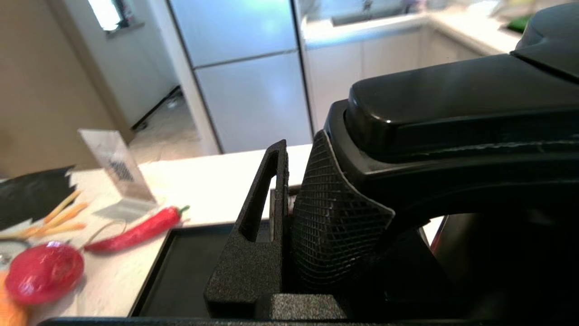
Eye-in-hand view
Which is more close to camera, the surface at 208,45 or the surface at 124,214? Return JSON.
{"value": "surface at 124,214"}
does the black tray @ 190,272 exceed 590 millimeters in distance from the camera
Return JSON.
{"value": false}
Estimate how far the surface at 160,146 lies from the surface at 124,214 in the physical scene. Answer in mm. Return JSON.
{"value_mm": 2399}
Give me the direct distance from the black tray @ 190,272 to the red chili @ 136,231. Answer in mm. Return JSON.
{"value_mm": 130}
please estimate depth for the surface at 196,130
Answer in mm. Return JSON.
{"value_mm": 2877}
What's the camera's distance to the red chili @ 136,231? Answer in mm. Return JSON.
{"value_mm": 462}
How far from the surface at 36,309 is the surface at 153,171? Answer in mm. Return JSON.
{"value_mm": 321}
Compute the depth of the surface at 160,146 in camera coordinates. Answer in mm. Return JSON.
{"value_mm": 2743}
